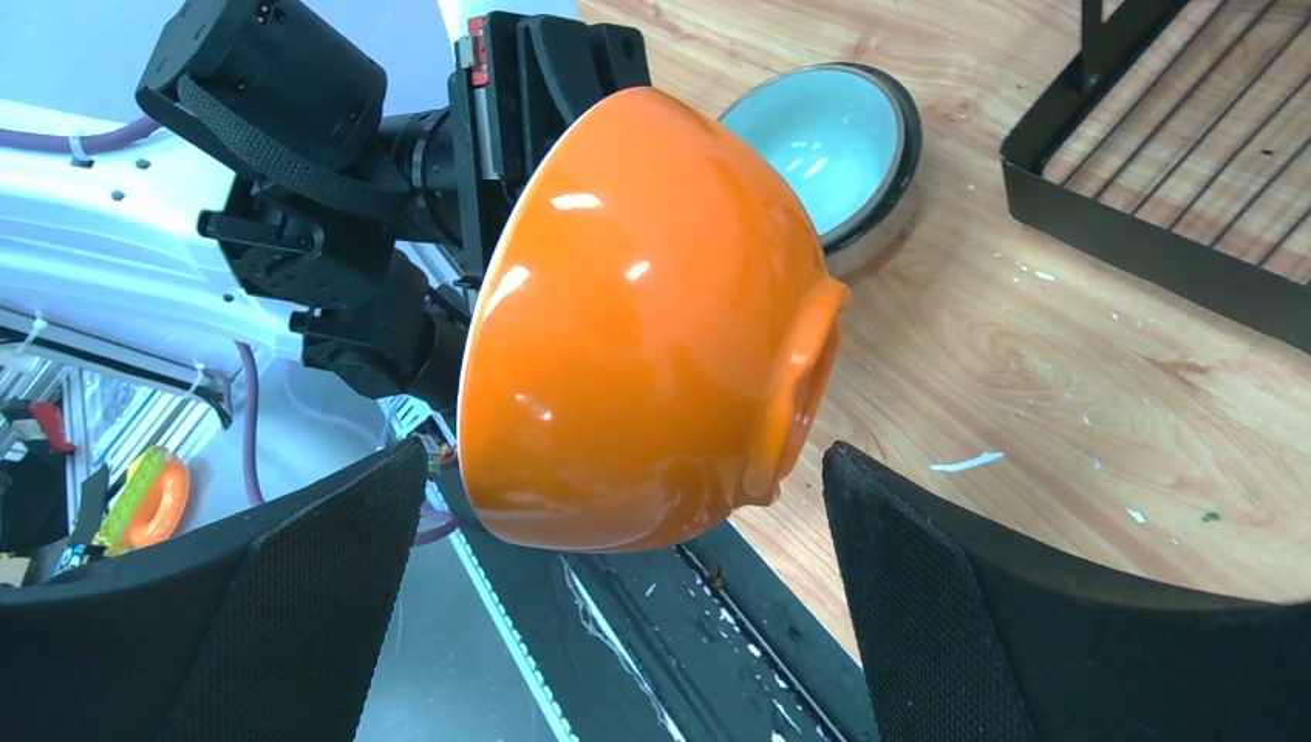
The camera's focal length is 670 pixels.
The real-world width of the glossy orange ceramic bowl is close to 7.1cm.
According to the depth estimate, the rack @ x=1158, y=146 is 33.6cm from the camera.
